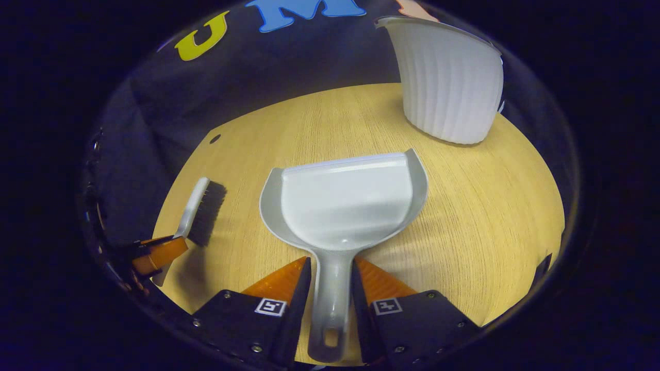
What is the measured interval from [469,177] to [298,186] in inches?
9.84

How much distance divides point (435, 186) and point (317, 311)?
0.687 ft

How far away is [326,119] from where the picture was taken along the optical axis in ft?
1.123

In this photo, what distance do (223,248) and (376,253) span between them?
22.1cm

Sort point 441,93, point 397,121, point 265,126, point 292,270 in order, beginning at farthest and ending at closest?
point 265,126
point 397,121
point 441,93
point 292,270

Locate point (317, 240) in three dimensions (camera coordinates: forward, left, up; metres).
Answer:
(0.174, 0.015, -0.065)

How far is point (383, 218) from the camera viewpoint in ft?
0.575

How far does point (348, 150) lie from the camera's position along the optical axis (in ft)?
0.865

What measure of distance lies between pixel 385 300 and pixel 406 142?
0.844 feet

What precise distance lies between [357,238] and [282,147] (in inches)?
9.74

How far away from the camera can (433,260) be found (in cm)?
13.4

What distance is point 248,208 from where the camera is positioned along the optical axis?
0.236 metres

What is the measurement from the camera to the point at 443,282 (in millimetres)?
115

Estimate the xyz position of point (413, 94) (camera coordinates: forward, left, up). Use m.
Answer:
(0.204, -0.136, 0.178)

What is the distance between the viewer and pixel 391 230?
0.538 feet

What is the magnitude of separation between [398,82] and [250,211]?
23.94 inches

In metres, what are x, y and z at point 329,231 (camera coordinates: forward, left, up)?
(0.180, 0.001, -0.053)

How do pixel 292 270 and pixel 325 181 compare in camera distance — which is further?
pixel 325 181

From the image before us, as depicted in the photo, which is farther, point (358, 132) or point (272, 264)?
point (358, 132)

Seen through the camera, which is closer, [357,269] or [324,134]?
[357,269]

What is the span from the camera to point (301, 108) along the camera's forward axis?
41.7cm

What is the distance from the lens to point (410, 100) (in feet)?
0.737

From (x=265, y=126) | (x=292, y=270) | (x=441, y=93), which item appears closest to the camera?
(x=292, y=270)
